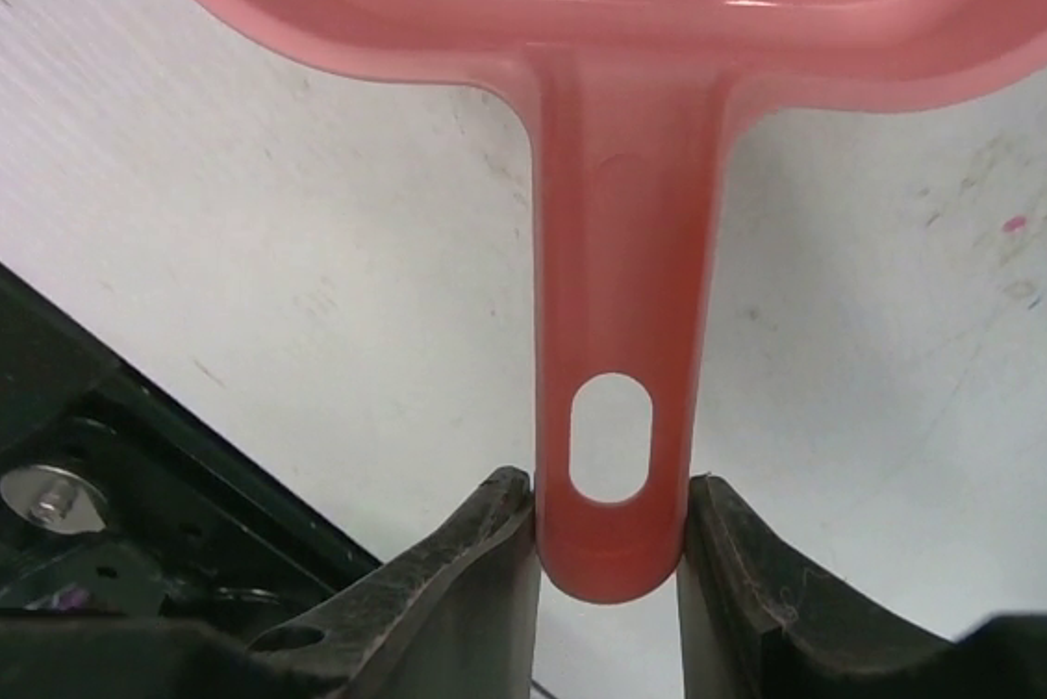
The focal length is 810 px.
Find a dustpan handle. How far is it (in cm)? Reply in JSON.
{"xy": [627, 127], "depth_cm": 10.8}
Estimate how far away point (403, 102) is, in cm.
17.2
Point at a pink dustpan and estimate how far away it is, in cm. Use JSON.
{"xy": [638, 43], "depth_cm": 11.6}
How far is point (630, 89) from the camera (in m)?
0.11
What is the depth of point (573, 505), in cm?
13.1
